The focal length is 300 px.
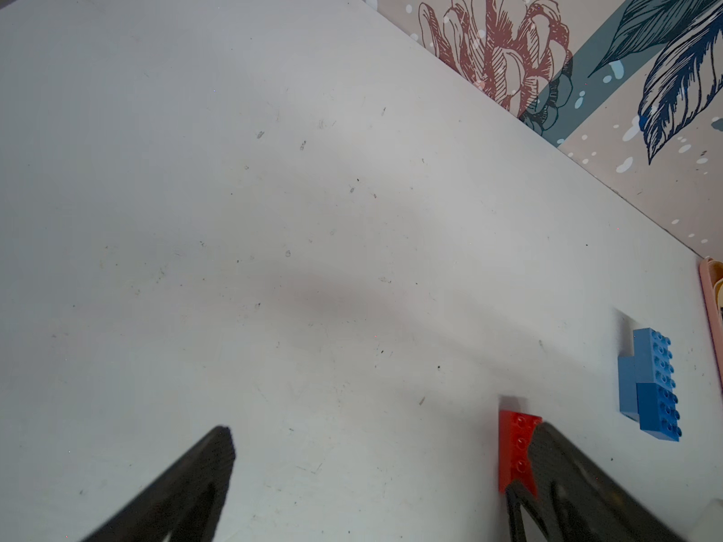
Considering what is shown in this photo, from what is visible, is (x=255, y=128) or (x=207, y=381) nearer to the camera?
(x=207, y=381)

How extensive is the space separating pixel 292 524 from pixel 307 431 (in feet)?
0.176

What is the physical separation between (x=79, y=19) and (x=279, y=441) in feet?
1.219

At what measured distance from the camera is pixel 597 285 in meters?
0.401

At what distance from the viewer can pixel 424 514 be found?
24.2 centimetres

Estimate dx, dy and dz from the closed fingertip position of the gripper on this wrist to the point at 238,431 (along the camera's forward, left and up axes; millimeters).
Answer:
(124, 91, -56)

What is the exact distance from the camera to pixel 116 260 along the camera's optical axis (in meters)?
0.228

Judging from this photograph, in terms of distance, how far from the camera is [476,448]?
0.897 feet

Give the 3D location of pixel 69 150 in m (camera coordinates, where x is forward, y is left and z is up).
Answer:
(0.240, 0.219, 0.085)

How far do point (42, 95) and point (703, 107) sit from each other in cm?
76.3

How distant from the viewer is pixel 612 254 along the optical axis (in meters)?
0.435

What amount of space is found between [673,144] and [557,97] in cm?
20.3

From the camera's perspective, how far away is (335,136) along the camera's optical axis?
326 mm

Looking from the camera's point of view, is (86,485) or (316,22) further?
(316,22)

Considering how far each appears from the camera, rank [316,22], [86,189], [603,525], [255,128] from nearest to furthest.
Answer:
[603,525] → [86,189] → [255,128] → [316,22]

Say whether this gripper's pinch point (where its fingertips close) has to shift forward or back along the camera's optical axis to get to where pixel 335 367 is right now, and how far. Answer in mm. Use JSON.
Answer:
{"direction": "forward", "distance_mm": 159}

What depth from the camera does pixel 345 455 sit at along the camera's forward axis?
23.7 cm

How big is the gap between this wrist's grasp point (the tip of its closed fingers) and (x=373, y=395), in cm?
16.9

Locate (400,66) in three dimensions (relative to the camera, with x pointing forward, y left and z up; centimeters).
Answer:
(39.6, -5.3, 25.5)

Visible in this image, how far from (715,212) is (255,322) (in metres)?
0.778

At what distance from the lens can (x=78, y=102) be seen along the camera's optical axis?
253 millimetres

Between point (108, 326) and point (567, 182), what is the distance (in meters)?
0.567

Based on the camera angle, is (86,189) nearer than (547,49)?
Yes

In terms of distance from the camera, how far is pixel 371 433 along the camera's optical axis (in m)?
0.248

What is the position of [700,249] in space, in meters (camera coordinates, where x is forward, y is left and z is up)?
(0.564, -0.676, 0.041)

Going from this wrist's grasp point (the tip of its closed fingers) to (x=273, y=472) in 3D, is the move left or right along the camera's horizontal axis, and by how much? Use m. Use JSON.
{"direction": "left", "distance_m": 0.067}

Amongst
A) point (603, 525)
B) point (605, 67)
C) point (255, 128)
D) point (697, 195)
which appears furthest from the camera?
point (697, 195)
